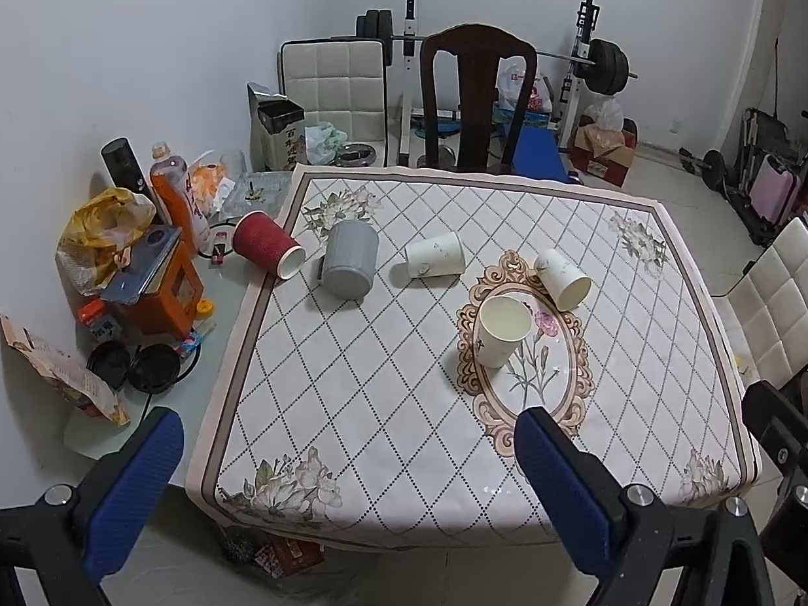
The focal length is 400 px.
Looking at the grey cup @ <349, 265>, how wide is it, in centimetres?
7.7 centimetres.
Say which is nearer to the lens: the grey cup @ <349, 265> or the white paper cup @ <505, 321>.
The white paper cup.
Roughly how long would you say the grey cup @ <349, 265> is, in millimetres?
122 millimetres.
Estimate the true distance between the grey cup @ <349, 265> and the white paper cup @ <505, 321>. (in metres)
0.233 metres.
